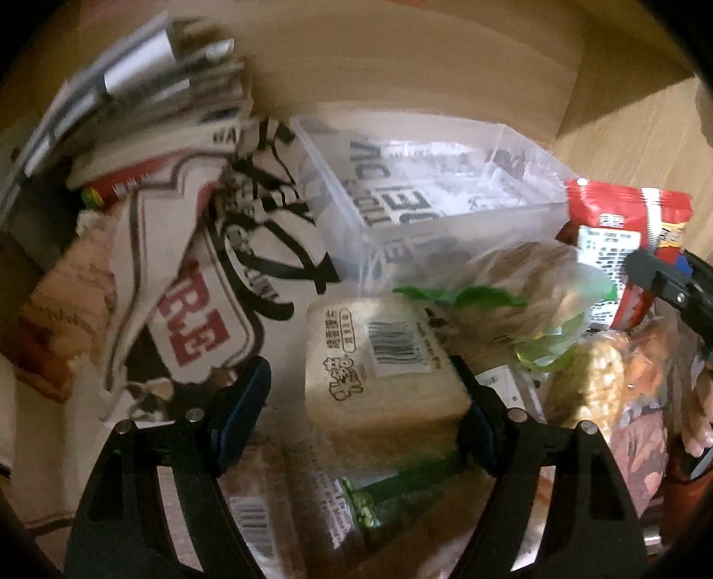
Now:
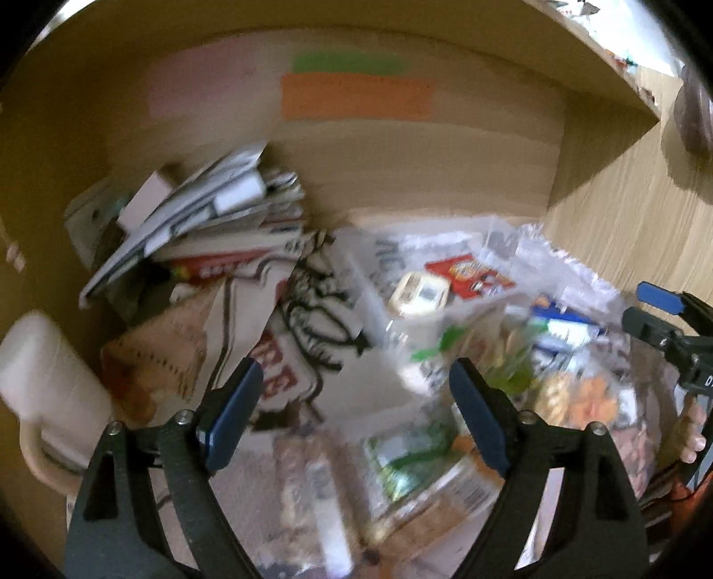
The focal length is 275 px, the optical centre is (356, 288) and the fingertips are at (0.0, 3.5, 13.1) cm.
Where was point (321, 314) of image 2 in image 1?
[268, 233]
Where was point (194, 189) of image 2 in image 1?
[83, 73]
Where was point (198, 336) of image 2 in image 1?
[105, 277]
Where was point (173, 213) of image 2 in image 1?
[55, 110]
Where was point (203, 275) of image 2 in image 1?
[118, 197]
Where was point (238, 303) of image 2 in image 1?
[148, 223]
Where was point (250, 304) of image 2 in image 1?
[163, 223]
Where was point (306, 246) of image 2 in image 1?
[244, 135]
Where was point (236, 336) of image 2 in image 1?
[149, 271]
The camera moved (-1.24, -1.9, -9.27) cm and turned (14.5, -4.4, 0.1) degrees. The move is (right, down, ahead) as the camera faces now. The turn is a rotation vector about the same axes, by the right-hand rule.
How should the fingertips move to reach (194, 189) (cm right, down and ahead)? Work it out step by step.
Match in image 1: (83, 73)
Lens distortion: too large to triangulate
Depth ≈ 19.1 cm
Right of the camera ≈ -13.5 cm
Down from the camera ≈ -8.4 cm
Offset = (right, down, depth) - fingertips = (-13.5, -8.4, 19.1) - (0.0, 3.5, 13.1) = (-13.5, -11.9, 6.0) cm
If I closed now, would that point be between the fingertips? no
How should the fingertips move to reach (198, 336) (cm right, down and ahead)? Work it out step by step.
Match in image 1: (105, 277)
Lens distortion: too large to triangulate
Depth ≈ 23.9 cm
Right of the camera ≈ -15.7 cm
Down from the camera ≈ 4.7 cm
Offset = (right, down, depth) - fingertips = (-15.7, 4.7, 23.9) - (0.0, 3.5, 13.1) = (-15.7, 1.2, 10.8) cm
If I closed now, would that point be between the fingertips? no
